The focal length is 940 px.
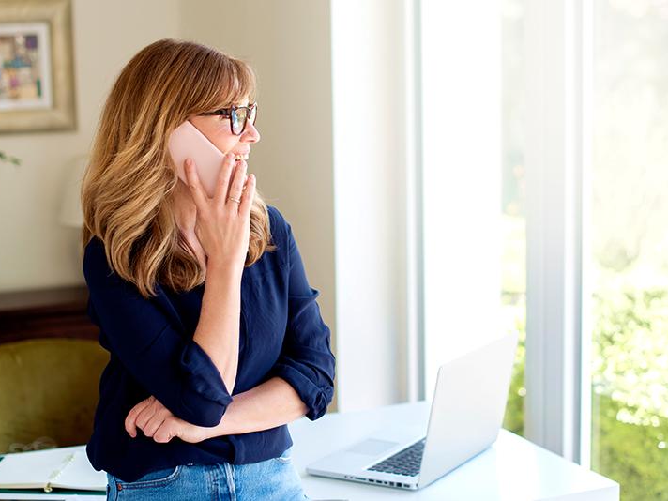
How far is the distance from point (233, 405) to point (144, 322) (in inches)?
7.7

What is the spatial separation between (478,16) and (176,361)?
1.66m

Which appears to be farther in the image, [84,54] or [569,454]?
[84,54]

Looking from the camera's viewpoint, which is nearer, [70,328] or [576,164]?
[576,164]

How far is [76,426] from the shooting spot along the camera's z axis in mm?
2599

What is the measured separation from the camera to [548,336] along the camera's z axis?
7.87 ft

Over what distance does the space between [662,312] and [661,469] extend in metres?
0.37

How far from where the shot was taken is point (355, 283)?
9.56 feet

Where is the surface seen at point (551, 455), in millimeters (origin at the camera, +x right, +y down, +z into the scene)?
(472, 445, 2025)

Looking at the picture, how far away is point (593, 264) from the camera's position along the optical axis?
2.30 metres

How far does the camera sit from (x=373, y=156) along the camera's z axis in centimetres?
292

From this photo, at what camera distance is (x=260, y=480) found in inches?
58.0

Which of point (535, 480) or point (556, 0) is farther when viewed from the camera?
point (556, 0)

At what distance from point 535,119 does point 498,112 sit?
0.88ft

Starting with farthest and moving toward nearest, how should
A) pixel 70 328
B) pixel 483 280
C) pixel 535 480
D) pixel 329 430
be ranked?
pixel 70 328 > pixel 483 280 > pixel 329 430 > pixel 535 480

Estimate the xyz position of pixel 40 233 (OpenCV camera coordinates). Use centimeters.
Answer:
(-129, -8, 413)

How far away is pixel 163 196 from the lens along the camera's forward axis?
1484 mm

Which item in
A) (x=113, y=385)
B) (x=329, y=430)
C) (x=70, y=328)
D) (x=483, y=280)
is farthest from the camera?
(x=70, y=328)

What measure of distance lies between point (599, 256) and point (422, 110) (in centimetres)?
85

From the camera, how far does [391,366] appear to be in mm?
3017

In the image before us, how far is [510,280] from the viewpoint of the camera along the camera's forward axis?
262cm

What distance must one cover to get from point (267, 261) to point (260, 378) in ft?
0.65

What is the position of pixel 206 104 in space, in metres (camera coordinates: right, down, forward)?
(-0.20, -0.23, 1.48)
